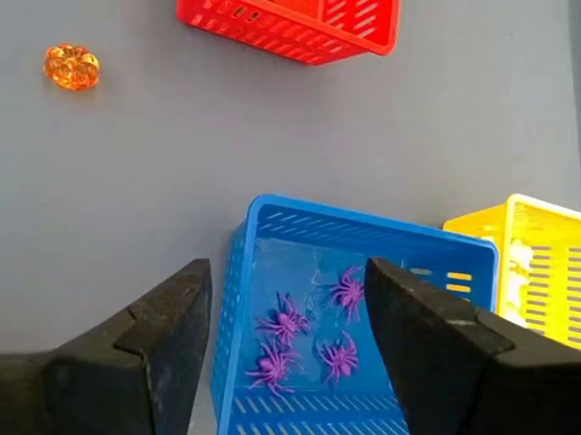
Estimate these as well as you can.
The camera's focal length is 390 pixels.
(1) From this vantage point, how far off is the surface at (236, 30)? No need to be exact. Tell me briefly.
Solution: The z-distance from the camera to the surface at (236, 30) is 21 cm.
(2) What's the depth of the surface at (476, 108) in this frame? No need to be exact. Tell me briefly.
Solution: The estimated depth of the surface at (476, 108) from the camera is 32 cm.
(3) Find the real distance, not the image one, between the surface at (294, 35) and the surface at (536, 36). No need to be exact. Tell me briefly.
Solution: A string stretched from the surface at (294, 35) to the surface at (536, 36) would measure 27 cm.
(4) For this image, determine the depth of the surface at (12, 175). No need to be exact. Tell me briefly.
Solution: From where the picture was taken, the surface at (12, 175) is about 17 cm away.
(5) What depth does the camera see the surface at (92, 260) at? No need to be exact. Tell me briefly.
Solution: Seen from the camera, the surface at (92, 260) lies at a depth of 18 cm.
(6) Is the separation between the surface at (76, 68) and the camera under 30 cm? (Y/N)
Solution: Y.
